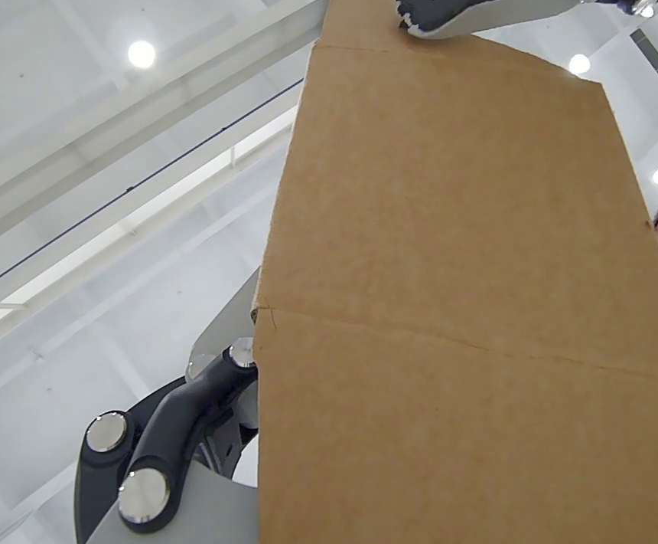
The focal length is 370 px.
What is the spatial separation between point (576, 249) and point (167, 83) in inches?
157.81

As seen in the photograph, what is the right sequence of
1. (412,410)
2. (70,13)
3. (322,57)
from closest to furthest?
(412,410) → (322,57) → (70,13)

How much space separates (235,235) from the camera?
4094 millimetres

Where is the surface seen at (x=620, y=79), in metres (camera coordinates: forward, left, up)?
(3.728, -3.026, 1.978)

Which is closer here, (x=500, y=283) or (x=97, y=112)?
(x=500, y=283)

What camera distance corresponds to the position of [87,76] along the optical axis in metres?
3.190

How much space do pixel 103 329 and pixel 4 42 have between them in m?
3.002

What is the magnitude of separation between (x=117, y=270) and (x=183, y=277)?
0.717 metres

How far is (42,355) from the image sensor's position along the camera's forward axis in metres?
3.673

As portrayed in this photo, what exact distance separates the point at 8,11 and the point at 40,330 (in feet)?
10.597

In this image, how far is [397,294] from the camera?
0.217ft

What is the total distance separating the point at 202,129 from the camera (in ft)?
12.632

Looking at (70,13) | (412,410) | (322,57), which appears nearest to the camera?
(412,410)

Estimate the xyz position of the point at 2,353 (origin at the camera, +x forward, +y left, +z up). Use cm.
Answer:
(359.2, 349.4, -89.3)

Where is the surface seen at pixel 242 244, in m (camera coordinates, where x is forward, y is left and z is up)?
(4.102, 1.041, 0.281)

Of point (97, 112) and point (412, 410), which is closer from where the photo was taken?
point (412, 410)

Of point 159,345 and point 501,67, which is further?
point 159,345

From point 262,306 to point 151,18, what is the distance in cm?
454.5

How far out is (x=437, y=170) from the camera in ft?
0.259

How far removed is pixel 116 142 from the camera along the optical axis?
137.34 inches

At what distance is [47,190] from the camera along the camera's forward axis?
3.424m

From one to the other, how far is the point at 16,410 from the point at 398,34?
5067 mm

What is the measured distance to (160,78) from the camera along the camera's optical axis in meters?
3.252
